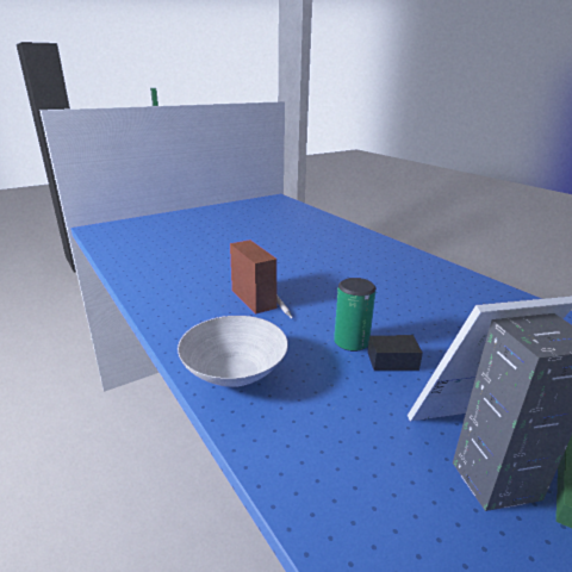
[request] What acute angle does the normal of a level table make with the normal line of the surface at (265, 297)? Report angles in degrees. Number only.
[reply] 90
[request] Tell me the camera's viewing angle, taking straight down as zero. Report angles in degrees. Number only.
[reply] 63
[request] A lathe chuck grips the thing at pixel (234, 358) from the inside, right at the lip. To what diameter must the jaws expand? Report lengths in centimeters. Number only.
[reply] 17.4
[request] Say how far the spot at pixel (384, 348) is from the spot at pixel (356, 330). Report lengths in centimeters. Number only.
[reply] 5.9
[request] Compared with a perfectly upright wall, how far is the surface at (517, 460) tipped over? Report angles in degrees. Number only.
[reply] 0
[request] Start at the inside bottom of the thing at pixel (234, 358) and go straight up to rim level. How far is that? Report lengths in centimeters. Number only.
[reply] 5.6
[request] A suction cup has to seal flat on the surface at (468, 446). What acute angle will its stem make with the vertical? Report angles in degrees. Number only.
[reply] 90
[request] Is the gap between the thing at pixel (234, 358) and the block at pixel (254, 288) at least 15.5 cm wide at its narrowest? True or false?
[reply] false
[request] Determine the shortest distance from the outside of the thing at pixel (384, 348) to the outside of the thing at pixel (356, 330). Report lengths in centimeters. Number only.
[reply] 0.9
